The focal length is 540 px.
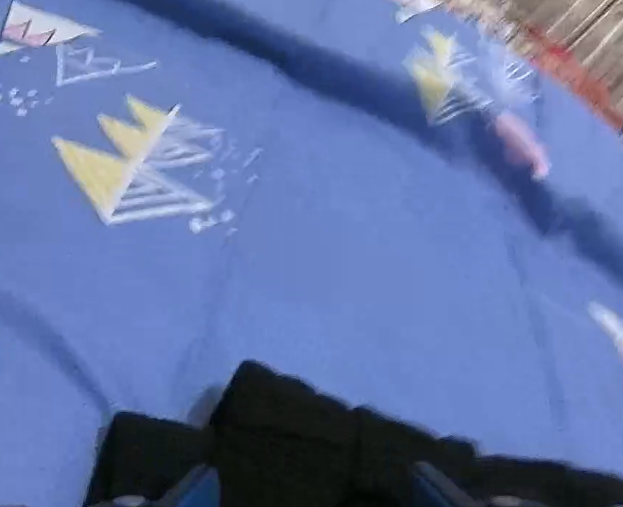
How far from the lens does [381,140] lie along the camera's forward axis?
1.593ft

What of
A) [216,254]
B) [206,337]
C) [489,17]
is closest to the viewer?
[206,337]

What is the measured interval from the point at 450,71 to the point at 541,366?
30.4 centimetres

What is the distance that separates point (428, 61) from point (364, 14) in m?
0.078

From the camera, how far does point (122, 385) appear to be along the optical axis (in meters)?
0.185

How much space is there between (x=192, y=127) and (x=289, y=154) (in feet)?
0.243

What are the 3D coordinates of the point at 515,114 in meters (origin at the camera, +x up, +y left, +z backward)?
(0.153, -0.211, -0.534)

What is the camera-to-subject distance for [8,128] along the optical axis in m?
0.249

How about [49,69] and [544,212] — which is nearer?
[49,69]

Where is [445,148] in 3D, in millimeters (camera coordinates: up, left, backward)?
(106, -129, -516)

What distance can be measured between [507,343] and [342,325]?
15.6cm

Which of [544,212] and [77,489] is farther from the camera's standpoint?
[544,212]

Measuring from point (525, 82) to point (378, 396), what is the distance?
1.540ft

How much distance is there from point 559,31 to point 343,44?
3.221 ft

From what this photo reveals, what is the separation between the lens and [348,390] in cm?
25.2

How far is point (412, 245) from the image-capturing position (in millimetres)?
386

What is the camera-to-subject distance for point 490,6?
757 millimetres

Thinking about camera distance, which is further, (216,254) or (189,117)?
(189,117)

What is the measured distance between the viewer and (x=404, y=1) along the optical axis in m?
0.545

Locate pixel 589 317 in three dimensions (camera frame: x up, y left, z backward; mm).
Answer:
(-54, -275, -486)

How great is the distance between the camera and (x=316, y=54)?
468 millimetres

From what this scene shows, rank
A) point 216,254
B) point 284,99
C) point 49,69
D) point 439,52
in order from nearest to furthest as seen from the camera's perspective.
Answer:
point 216,254 → point 49,69 → point 284,99 → point 439,52

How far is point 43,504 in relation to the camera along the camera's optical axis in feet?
0.466
